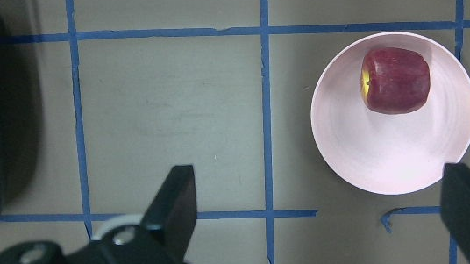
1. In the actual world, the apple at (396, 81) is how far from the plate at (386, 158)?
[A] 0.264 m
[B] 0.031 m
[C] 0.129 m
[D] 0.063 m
C
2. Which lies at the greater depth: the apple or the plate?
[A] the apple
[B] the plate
B
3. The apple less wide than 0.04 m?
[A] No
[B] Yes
A
